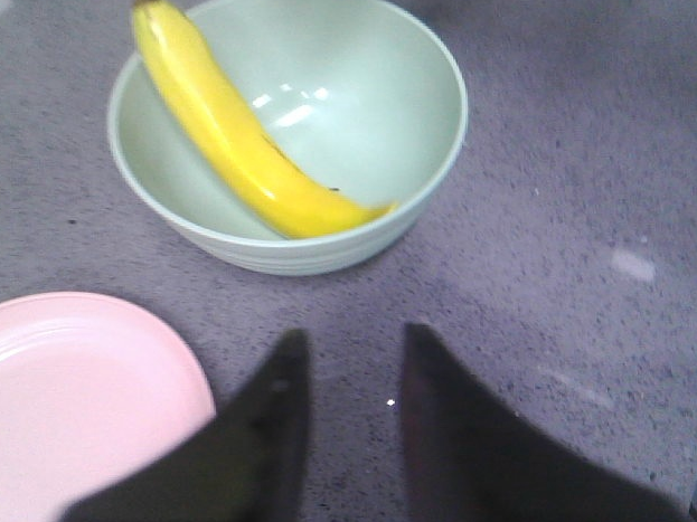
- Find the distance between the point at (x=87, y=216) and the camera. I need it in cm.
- 37.3cm
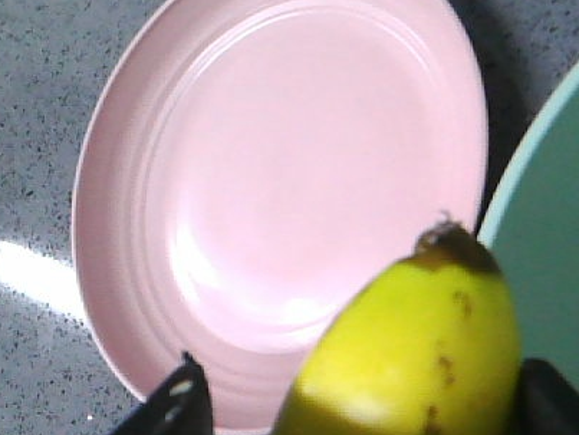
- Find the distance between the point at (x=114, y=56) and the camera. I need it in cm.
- 37.8cm
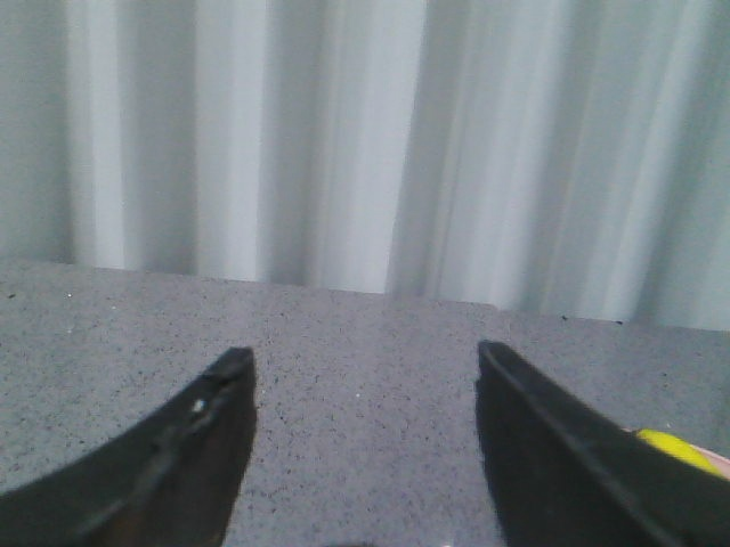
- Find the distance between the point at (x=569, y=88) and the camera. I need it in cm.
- 57.3cm
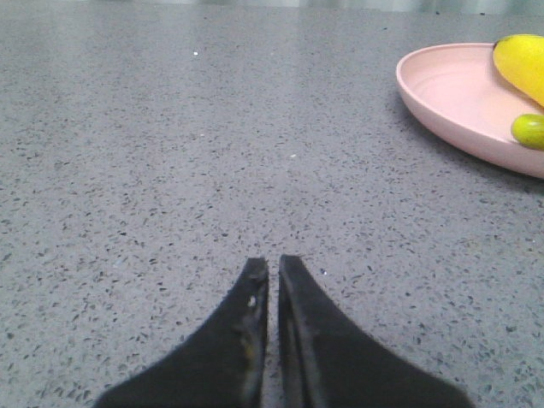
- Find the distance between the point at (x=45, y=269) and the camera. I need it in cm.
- 17.6cm
